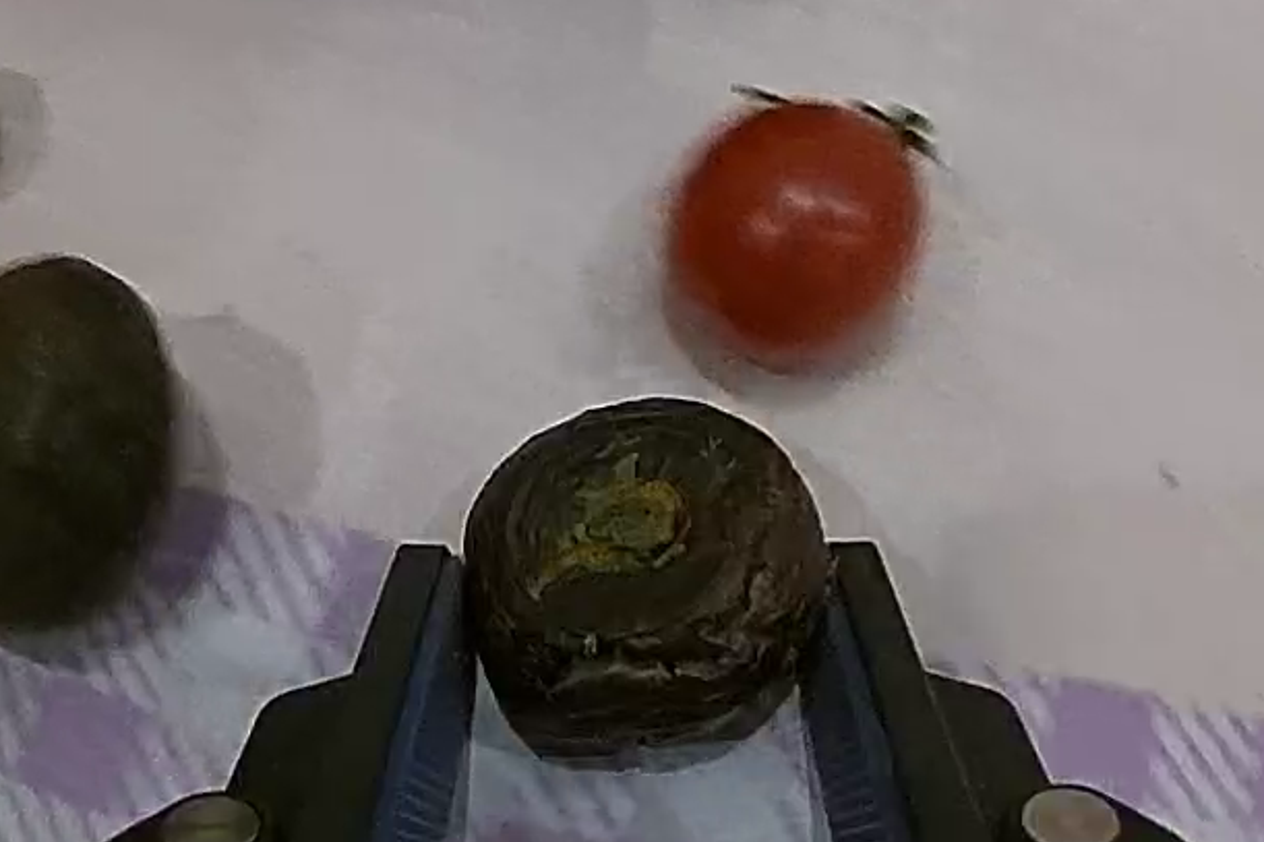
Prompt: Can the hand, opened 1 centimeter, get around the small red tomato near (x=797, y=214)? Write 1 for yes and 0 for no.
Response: 0

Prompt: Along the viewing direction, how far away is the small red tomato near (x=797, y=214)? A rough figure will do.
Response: 12 centimeters

